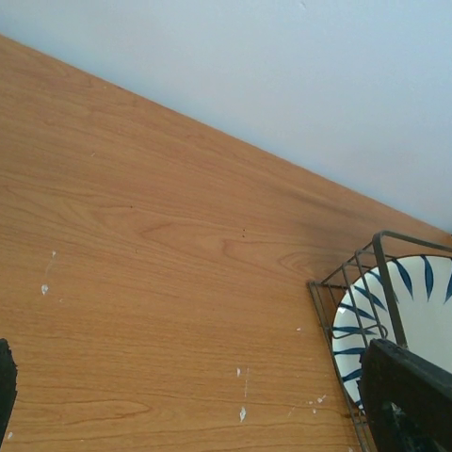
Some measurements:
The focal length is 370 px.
Operator: What's the fingertip-to-target distance if the target is the dish rack located at (346,277)? Report lengths in centimeters. Number only.
Robot: 42.2
Operator: Report the depth value at the striped plate located at (440,291). Report lengths in centimeters. Number only.
Robot: 40.0
Operator: Give me the side offset to the striped plate located at (440,291), measured from the fingertips. Report lengths in centimeters. Number only. Count right as positive.
Robot: +27.8
